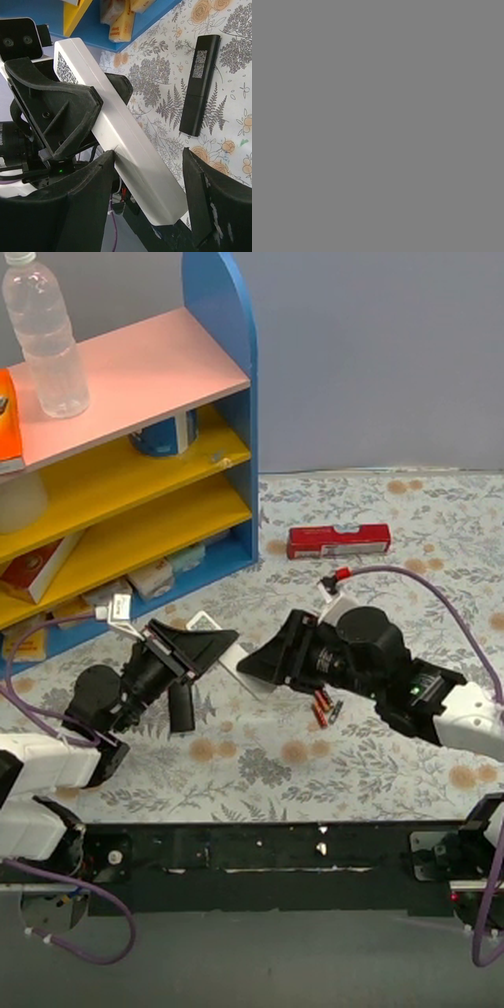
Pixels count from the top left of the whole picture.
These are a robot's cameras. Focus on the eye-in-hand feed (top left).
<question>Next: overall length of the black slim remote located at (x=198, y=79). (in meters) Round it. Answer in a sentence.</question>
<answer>The estimated length of the black slim remote located at (x=198, y=79) is 0.15 meters.</answer>
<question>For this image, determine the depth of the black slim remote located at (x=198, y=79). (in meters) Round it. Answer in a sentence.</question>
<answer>From the look of it, the black slim remote located at (x=198, y=79) is 0.31 meters from the camera.</answer>
